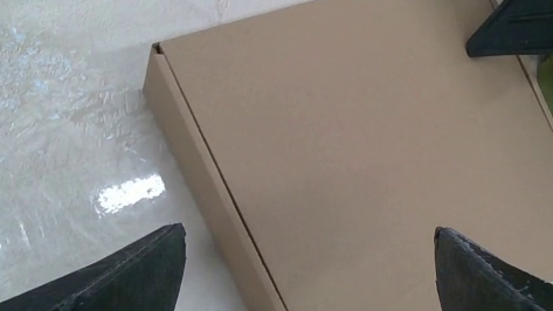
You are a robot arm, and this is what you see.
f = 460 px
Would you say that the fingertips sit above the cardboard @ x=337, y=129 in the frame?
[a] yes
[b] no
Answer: b
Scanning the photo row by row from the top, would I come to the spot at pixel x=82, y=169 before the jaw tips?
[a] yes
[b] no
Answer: a
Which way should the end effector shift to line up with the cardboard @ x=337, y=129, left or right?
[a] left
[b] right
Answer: b
